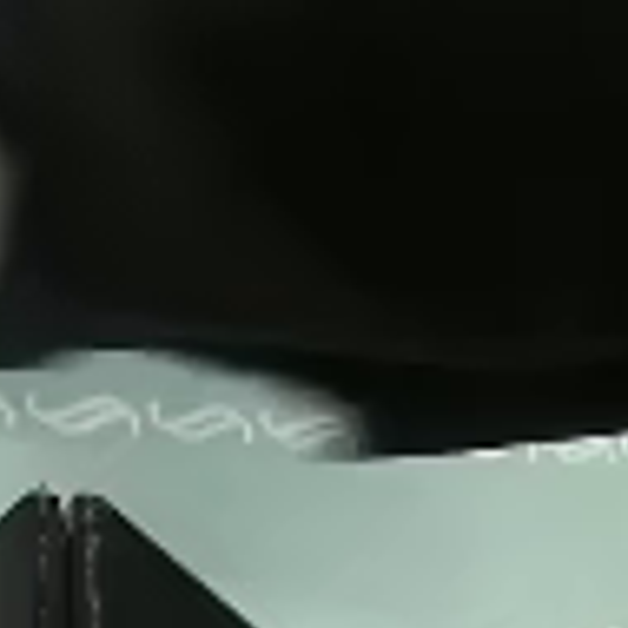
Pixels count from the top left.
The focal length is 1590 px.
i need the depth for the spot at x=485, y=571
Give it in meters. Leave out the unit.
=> 0.456
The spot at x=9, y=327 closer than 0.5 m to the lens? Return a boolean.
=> true
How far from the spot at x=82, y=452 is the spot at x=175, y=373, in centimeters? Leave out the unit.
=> 3.4
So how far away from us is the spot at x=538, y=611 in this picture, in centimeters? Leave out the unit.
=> 46.8
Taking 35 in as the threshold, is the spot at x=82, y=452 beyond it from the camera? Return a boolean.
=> false
